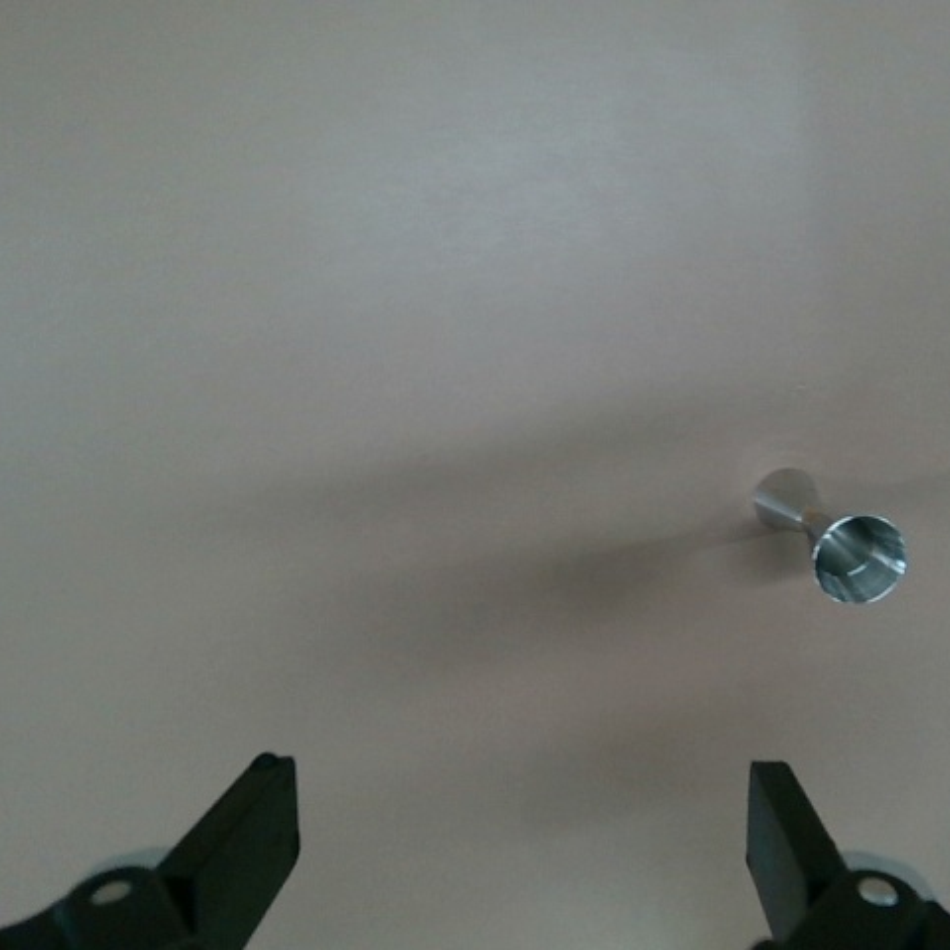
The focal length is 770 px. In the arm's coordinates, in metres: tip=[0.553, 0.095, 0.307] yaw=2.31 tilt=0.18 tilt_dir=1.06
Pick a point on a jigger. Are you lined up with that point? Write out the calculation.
Jigger: pixel (838, 541)
Where the gripper would land: (527, 454)
Error right in the picture ≈ 0.159 m
Error up in the picture ≈ -0.029 m
Picture right, in the arm's axes = (cos(yaw), sin(yaw)) = (cos(2.31), sin(2.31)) = (-0.674, 0.739)
Picture up, in the arm's axes = (-sin(yaw), cos(yaw)) = (-0.739, -0.674)
Move = error right * picture right + error up * picture up = 0.159 * (-0.674, 0.739) + (-0.029) * (-0.739, -0.674) = (-0.086, 0.137) m
Goal = tip + move = (0.553, 0.095) + (-0.086, 0.137) = (0.467, 0.232) m
Distance to move = sqrt((-0.086)^2 + 0.137^2) = 0.162 m
Lined up (within 0.02 m)? 0.162 >= 0.02, so no
